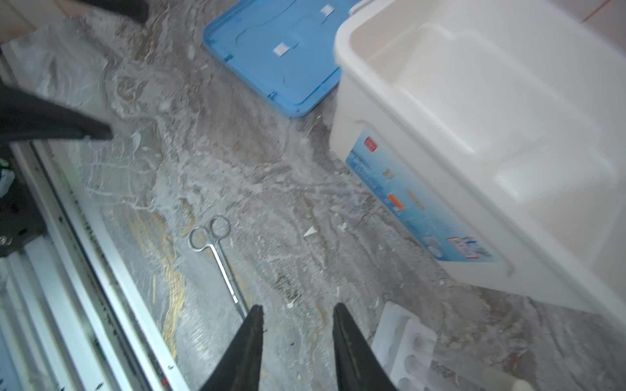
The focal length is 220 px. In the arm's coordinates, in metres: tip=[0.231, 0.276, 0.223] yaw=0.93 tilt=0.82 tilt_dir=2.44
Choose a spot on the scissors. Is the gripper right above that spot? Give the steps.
Scissors: at (212, 243)
Spot straight below the gripper: (285, 289)
Gap right in the picture ≈ -0.100 m
Gap up in the picture ≈ 0.056 m
Picture right, in the arm's axes = (cos(yaw), sin(yaw)) = (cos(0.93), sin(0.93)) = (0.598, 0.802)
Picture up, in the arm's axes = (-sin(yaw), cos(yaw)) = (-0.802, 0.598)
Move = gap right × picture right + gap up × picture up = -0.100 × (0.598, 0.802) + 0.056 × (-0.802, 0.598) = (-0.105, -0.047) m
Goal = tip + move = (0.231, 0.276) + (-0.105, -0.047) = (0.126, 0.229) m
Length of the move = √((-0.105)² + (-0.047)²) = 0.115 m
Lined up (within 0.02 m)? 0.115 ≥ 0.02, so no
